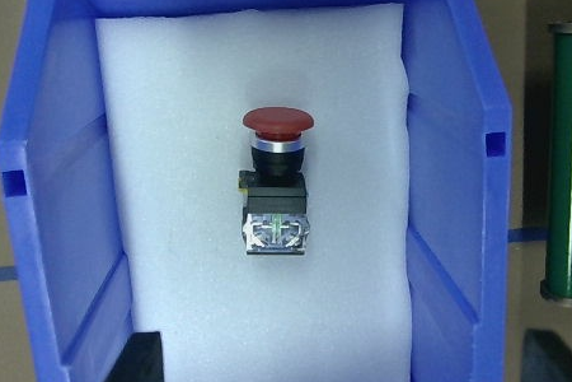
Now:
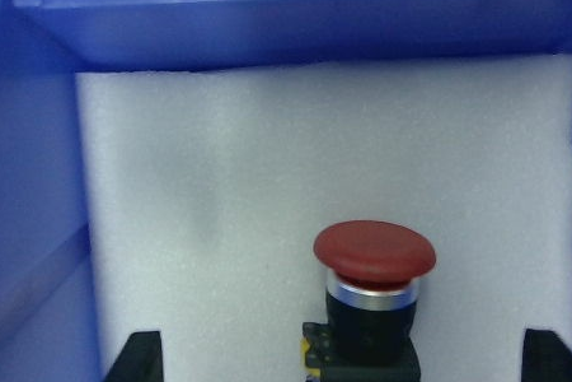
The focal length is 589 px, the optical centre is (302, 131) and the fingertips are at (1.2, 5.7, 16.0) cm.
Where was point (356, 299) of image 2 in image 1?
[268, 147]
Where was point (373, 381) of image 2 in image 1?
[278, 195]
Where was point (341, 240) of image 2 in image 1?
[258, 114]
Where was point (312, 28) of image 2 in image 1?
out of view
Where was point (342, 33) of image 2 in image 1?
out of view
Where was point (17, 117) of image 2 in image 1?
[68, 44]
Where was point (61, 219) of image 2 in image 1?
[91, 107]
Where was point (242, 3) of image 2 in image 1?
out of view
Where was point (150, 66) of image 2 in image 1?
[141, 14]
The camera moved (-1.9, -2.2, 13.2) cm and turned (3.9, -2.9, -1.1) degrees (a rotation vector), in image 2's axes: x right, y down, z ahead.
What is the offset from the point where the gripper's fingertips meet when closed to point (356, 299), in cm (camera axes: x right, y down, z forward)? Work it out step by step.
In image 1: (268, 147)
Lens distortion: small
Without the rotation = (268, 147) rotated by (-3.9, 2.9, 1.1) degrees = (297, 187)
Disparity in y = 187 - 299 = -112 px
Pixels from centre = 187 - 131 = 56 px
Depth = (focal length * move down - pixels from centre * move ahead) / disparity = (589 * (-2.2) - 56 * 13.2) / (-112) = (-1295.8 - 739.2) / (-112) = -2035 / (-112) = 18.2 cm
Right of the camera = (x - centre x) * depth / focal length = (356 - 302) * 18.2 / 589 = 1.7 cm
Down from the camera = (y - centre y) * depth / focal length = (299 - 131) * 18.2 / 589 = 5.2 cm
From the fingertips = (right, down, depth) - fingertips = (1.7, 5.2, 18.2) - (1.2, 5.7, 16.0) = (0.5, -0.5, 2.2) cm
Between the fingers? no
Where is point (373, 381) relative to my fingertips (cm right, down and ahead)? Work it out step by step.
In image 1: (278, 195)
Lens distortion: small
Without the rotation = (278, 195) rotated by (-3.9, 2.9, 1.1) degrees = (306, 236)
Disparity in y = 236 - 381 = -145 px
Pixels from centre = 236 - 131 = 105 px
Depth = (focal length * move down - pixels from centre * move ahead) / disparity = (589 * (-2.2) - 105 * 13.2) / (-145) = (-1295.8 - 1386) / (-145) = -2681.8 / (-145) = 18.5 cm
Right of the camera = (x - centre x) * depth / focal length = (373 - 302) * 18.5 / 589 = 2.2 cm
Down from the camera = (y - centre y) * depth / focal length = (381 - 131) * 18.5 / 589 = 7.9 cm
From the fingertips = (right, down, depth) - fingertips = (2.2, 7.9, 18.5) - (1.2, 5.7, 16.0) = (1.0, 2.2, 2.5) cm
Between the fingers? no
